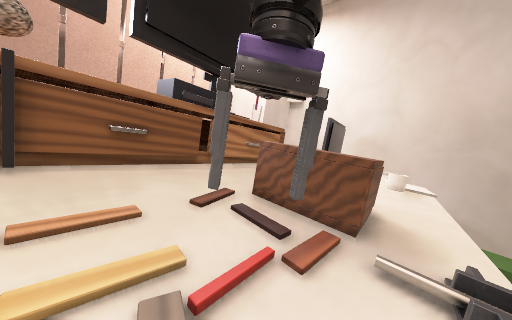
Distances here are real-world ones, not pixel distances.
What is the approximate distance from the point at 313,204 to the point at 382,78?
2567 millimetres

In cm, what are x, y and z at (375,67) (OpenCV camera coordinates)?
(150.0, -116.1, 229.7)

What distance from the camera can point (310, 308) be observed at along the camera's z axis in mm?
192

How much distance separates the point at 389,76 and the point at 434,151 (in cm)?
99.6

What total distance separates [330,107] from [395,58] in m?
0.87

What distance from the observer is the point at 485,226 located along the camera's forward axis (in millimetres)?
1739

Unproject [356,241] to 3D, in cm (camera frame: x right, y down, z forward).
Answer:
(19.6, 15.9, 35.6)

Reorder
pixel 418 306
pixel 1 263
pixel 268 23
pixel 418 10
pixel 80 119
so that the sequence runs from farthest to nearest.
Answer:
1. pixel 418 10
2. pixel 80 119
3. pixel 418 306
4. pixel 1 263
5. pixel 268 23

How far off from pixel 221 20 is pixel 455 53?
7.936 ft

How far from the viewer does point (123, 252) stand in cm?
22.7

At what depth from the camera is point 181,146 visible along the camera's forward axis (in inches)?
29.29

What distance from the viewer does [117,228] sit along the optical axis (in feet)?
0.89

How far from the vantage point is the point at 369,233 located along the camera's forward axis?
1.322 ft

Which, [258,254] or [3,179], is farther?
[3,179]

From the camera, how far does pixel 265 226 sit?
336 millimetres

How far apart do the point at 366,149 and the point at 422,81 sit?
0.91 meters

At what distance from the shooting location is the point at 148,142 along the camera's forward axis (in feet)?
2.12

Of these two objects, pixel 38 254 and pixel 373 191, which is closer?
pixel 38 254

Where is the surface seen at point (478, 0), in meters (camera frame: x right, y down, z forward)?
(2.158, -1.547, 1.775)

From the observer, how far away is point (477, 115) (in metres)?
1.77

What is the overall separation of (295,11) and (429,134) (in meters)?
2.61

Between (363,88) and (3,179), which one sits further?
(363,88)

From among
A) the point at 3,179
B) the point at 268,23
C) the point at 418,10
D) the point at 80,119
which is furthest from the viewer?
the point at 418,10
